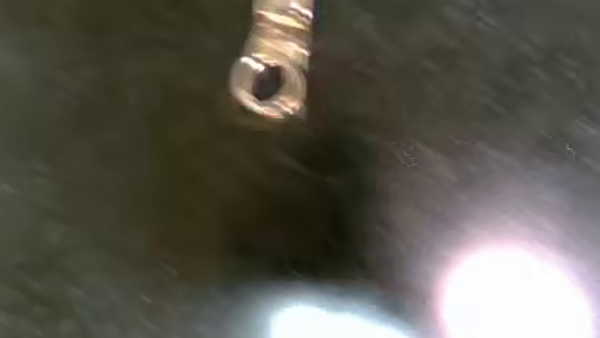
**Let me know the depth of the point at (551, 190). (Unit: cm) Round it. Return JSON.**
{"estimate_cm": 18}

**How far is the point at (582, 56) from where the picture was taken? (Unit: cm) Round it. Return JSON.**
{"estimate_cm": 18}

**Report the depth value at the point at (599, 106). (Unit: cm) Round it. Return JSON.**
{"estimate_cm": 18}

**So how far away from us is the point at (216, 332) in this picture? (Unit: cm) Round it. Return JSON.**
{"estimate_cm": 19}

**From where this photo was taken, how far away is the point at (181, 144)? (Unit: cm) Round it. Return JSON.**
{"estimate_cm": 18}

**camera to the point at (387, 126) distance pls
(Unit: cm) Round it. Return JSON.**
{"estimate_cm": 18}

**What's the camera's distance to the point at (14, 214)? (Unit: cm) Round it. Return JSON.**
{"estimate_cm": 19}

